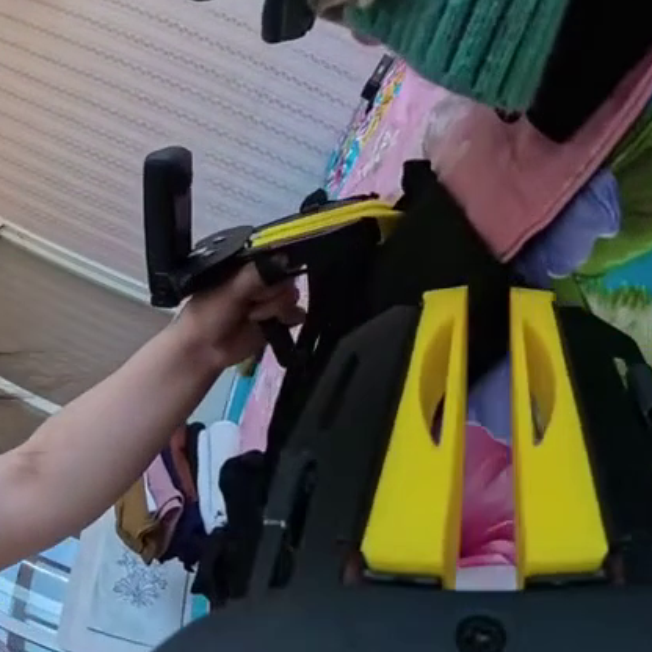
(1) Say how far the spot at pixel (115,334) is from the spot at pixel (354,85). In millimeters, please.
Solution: ~2199 millimeters
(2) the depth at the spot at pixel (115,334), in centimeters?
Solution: ~296.6 centimeters
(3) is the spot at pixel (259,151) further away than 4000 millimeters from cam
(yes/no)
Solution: No
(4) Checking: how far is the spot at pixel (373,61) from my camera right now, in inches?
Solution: ~73.3 inches
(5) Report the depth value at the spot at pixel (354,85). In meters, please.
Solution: ~1.948 meters
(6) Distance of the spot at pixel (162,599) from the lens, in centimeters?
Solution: ~157.5 centimeters
